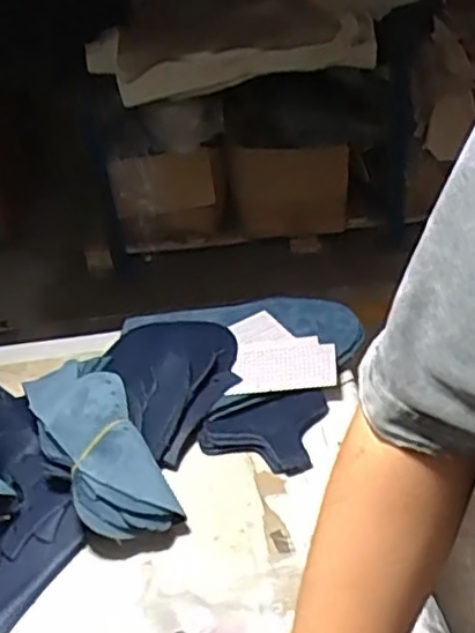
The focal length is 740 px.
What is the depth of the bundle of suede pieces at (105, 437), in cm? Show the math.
Edge pixels: (59, 367), (139, 534)
Physical size ≈ 17.0 cm
Size in pixels = √((139 − 59)² + (534 − 367)²) = 185 px
Distance from the camera = focal length × physical size / size in pixels = 740 × 17.0 / 185 = 68.0 cm
